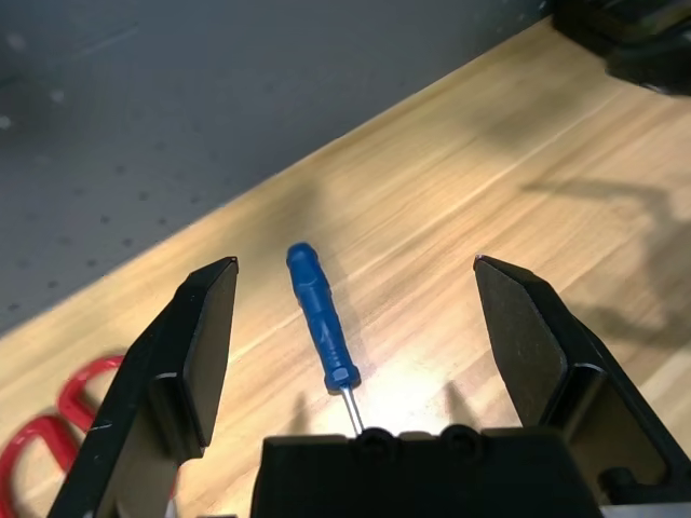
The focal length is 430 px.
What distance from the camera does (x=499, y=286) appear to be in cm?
11.3

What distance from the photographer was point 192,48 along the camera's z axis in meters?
0.197

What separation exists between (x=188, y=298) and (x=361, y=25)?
0.216m

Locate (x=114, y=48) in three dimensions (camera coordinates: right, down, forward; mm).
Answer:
(-96, -90, 177)

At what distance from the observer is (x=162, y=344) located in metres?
0.084

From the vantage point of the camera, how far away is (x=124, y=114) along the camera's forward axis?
0.652ft

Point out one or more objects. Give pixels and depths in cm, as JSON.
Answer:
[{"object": "screwdriver", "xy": [321, 331], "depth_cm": 22.9}]

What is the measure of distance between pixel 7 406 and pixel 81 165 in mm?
145

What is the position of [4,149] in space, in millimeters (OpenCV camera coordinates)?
(-142, -47, 177)

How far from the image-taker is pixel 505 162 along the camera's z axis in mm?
297

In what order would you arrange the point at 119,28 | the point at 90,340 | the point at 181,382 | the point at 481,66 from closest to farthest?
the point at 181,382
the point at 119,28
the point at 90,340
the point at 481,66

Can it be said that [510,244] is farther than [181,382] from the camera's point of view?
Yes

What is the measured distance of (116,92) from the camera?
7.45 inches

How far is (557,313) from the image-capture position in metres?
0.092

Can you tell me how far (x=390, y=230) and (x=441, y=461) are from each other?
22.2 centimetres

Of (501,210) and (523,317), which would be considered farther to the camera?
(501,210)

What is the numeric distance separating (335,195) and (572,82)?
8.47 inches

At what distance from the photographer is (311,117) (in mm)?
274
